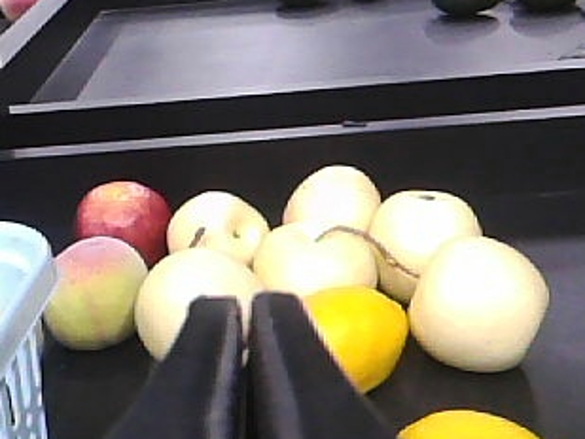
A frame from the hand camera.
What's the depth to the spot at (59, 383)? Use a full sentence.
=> The depth of the spot at (59, 383) is 62.3 cm.
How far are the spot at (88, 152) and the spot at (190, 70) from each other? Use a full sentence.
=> Taking depth into account, the spot at (88, 152) and the spot at (190, 70) are 42.9 cm apart.
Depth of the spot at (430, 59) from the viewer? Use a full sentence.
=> Measured from the camera, the spot at (430, 59) is 116.7 cm away.
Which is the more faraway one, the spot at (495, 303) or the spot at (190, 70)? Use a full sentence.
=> Comparing the spot at (495, 303) with the spot at (190, 70), the object at greater depth is the spot at (190, 70).
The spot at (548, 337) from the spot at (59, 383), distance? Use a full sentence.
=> A straight line from the spot at (548, 337) to the spot at (59, 383) would be 31.9 cm long.
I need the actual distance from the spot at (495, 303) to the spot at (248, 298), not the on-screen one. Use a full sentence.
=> Measured point to point, the spot at (495, 303) and the spot at (248, 298) are 14.6 cm apart.
